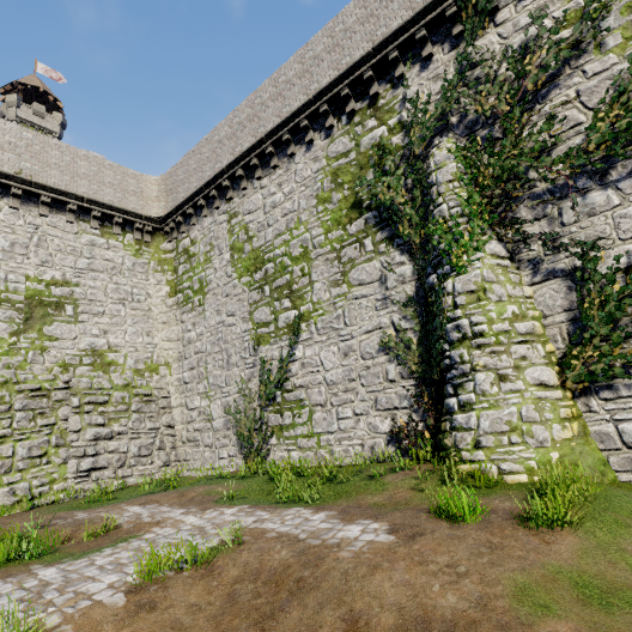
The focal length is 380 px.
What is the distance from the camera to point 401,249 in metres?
11.8

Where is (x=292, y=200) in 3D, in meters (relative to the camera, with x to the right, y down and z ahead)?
(-0.88, -4.58, 15.27)

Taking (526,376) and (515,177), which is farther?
(515,177)

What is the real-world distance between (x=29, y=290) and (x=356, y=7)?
16.6 metres

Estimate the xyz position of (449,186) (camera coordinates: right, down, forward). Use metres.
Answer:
(3.68, -3.56, 10.29)

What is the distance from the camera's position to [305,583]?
206 inches

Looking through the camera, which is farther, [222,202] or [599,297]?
[222,202]

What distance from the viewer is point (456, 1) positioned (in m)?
11.0

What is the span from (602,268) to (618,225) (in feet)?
3.27

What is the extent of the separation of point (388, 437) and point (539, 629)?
763cm

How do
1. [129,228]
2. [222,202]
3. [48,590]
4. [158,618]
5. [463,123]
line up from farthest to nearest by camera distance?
[129,228] > [222,202] > [463,123] > [48,590] > [158,618]

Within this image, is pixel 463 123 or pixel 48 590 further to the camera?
pixel 463 123

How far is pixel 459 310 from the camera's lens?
9.26 m

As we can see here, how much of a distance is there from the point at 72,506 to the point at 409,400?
1107 centimetres

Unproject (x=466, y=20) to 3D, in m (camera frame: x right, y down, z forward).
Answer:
(4.32, -8.45, 10.73)

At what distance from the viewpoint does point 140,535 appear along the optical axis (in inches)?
341

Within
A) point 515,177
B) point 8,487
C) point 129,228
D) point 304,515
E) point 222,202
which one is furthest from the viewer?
point 129,228

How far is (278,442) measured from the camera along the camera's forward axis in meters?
14.4

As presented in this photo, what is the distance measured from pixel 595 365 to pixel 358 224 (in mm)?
8013

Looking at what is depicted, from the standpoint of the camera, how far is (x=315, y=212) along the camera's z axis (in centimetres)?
1438

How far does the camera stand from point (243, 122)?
56.3ft

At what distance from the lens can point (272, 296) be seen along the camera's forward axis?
15474 millimetres

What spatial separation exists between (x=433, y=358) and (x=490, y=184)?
15.9 ft
